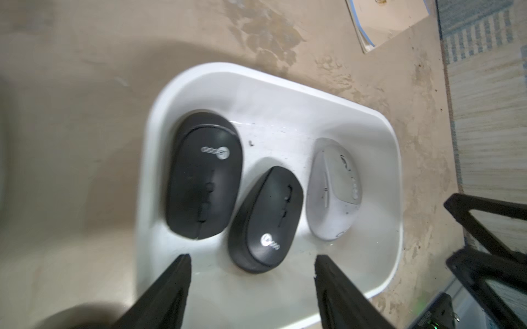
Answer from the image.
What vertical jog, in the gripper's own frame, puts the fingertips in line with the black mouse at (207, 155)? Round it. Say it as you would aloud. up by three centimetres
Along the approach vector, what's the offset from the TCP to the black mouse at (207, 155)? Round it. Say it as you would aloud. six centimetres
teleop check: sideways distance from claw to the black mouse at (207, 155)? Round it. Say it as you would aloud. left by three centimetres
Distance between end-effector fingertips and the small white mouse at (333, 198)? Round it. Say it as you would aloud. thirteen centimetres
